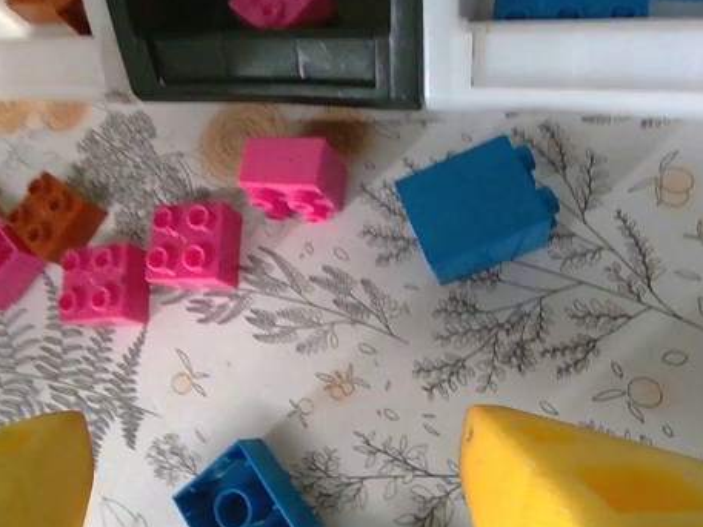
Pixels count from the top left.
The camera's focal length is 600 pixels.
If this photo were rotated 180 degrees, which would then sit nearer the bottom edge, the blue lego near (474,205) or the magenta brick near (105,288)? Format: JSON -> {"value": "the blue lego"}
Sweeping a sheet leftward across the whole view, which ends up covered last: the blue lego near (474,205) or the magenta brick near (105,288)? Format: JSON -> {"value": "the magenta brick"}
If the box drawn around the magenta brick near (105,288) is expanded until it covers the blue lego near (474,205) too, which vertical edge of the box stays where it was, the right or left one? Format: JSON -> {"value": "left"}
